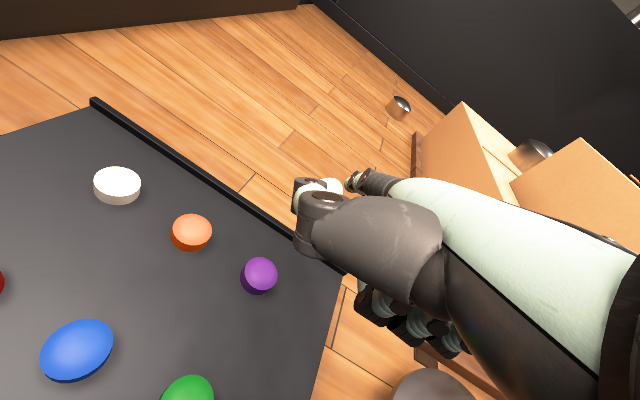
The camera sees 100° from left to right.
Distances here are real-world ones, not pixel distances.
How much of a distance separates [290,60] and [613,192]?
826 millimetres

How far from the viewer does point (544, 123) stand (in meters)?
1.622

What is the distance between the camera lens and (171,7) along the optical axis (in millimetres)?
589

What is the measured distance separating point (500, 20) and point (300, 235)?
188.1cm

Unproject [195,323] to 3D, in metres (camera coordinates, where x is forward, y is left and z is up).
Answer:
(0.257, 0.119, -0.118)

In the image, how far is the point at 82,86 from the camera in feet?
1.285

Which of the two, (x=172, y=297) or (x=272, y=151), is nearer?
(x=172, y=297)

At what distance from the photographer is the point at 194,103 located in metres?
0.499

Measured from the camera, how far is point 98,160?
0.299 m

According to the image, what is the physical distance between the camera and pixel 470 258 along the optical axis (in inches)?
2.38

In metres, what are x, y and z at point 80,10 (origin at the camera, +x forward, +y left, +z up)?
(0.429, 0.383, 0.303)

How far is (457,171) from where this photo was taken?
643 mm

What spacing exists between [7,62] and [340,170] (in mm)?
550

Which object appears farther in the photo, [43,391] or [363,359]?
[363,359]

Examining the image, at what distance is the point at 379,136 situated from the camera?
0.886 m

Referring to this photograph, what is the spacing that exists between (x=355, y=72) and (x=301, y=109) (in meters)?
0.595

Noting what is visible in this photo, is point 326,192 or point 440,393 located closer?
point 326,192

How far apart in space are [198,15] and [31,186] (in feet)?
2.066

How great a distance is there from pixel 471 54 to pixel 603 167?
1.440 metres

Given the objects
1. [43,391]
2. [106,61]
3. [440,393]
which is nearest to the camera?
[43,391]

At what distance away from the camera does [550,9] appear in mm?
1332

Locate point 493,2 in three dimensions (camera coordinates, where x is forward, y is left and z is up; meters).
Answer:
(1.375, -0.890, 1.013)

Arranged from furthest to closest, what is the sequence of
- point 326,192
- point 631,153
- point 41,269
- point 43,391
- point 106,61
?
point 631,153
point 106,61
point 41,269
point 43,391
point 326,192
